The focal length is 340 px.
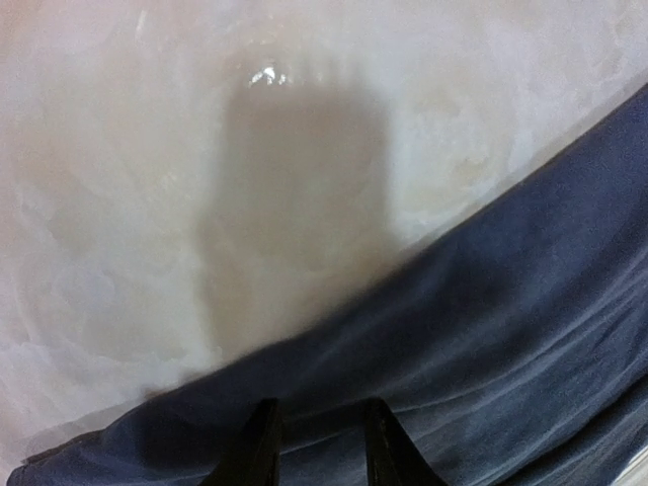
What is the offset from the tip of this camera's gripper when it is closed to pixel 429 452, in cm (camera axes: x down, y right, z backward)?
(2.9, 4.1, -1.7)

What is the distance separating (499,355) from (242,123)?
0.320ft

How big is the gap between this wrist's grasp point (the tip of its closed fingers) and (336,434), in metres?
0.011

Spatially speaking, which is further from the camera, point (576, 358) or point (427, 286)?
point (576, 358)

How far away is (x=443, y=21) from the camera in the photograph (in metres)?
0.064

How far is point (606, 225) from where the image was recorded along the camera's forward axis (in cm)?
8.4

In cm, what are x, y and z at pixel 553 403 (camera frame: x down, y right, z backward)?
(6.9, 9.7, -11.0)

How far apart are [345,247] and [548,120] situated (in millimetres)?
64

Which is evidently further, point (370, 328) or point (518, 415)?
point (518, 415)

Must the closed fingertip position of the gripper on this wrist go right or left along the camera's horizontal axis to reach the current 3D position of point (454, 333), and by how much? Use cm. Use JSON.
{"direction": "right", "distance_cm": 3.6}

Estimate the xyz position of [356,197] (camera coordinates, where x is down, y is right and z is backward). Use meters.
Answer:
(-0.009, 0.008, -0.075)

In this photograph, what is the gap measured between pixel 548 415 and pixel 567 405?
0.011m

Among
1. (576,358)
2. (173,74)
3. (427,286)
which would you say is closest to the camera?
(173,74)

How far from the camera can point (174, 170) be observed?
0.070m

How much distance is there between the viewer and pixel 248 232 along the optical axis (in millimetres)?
76

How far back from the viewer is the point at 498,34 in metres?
0.066

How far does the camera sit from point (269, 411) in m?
0.084

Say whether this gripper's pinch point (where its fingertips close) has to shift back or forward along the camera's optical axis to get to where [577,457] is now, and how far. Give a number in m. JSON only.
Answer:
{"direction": "forward", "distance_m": 0.031}

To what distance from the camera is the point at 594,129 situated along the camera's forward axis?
0.242 ft

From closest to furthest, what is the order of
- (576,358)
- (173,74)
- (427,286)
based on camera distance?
(173,74) < (427,286) < (576,358)

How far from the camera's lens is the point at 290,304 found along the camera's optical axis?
0.271 feet

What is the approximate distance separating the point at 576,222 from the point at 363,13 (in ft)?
0.265

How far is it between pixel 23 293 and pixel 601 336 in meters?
0.204

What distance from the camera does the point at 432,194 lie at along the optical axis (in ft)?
0.253

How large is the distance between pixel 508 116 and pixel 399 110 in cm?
2.9

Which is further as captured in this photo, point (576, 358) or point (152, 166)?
point (576, 358)

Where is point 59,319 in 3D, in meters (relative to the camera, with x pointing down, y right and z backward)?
(0.024, -0.077, -0.079)
